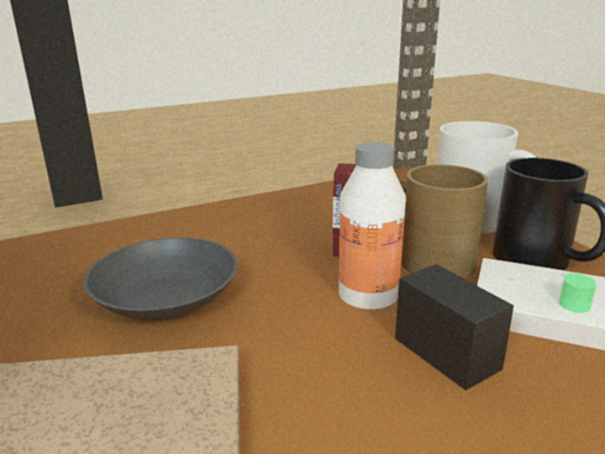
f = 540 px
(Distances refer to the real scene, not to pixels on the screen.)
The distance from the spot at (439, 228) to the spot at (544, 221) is 9.6 cm.
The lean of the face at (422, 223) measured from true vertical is 0°.
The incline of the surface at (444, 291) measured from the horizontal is 0°.
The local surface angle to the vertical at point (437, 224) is 0°.
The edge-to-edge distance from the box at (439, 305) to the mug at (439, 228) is 6.9 cm.
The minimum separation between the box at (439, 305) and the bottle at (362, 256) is 3.8 cm.
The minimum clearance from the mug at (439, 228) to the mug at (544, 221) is 2.3 cm.
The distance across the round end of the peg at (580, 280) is 2.3 cm.
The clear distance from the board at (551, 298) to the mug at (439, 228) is 0.7 cm.
